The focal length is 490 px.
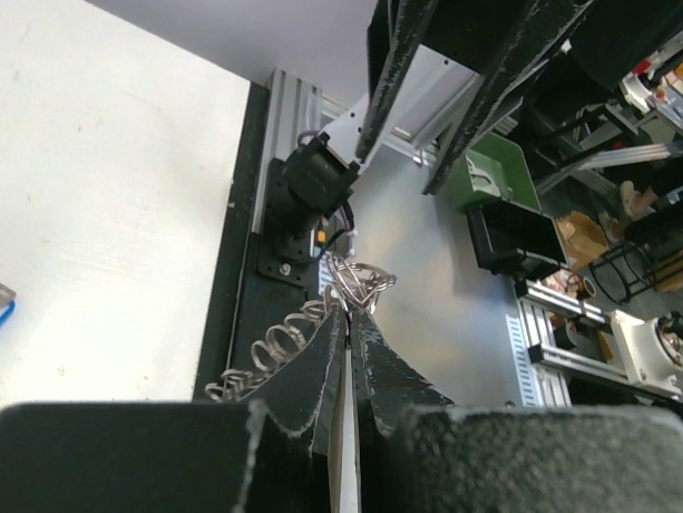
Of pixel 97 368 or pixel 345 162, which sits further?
pixel 345 162

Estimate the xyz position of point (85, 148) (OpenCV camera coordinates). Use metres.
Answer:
(-0.288, -0.121, 0.550)

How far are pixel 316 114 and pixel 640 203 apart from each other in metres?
2.905

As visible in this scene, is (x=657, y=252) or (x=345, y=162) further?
(x=657, y=252)

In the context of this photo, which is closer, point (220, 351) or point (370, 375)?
point (370, 375)

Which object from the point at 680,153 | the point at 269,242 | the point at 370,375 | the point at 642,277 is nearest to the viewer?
the point at 370,375

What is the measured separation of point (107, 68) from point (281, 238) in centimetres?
31.0

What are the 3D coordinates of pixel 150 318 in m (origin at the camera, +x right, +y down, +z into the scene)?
(-0.193, 0.063, 0.495)

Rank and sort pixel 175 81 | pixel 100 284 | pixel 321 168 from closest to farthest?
pixel 100 284 → pixel 321 168 → pixel 175 81

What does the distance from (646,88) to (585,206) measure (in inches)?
43.94

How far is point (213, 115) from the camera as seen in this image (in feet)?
2.238

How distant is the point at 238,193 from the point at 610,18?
64.30 inches

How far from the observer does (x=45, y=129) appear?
535mm

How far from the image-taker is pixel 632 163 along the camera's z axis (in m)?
2.940

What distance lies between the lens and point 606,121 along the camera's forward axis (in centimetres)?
183.1

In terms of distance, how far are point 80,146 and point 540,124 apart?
1.770 metres

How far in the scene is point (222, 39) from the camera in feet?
2.520

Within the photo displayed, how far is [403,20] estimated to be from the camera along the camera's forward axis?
6.53 inches

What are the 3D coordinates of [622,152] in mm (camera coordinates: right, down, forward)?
(1559, -578, 2620)

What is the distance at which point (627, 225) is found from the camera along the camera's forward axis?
310.0 centimetres

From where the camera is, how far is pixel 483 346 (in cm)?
74.6

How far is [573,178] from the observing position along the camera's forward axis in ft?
10.340

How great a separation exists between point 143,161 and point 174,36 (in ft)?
0.934
